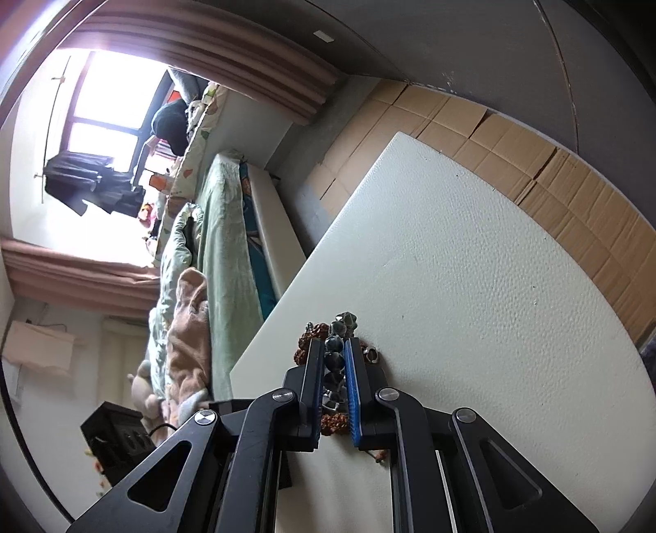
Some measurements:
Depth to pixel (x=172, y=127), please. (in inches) 51 in
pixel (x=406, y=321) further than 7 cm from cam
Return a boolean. True
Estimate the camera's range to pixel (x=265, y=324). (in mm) 324 mm
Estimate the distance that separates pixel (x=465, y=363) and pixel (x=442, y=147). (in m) 0.75 m
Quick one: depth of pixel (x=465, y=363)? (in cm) 13 cm
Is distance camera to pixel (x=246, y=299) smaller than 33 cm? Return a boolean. False
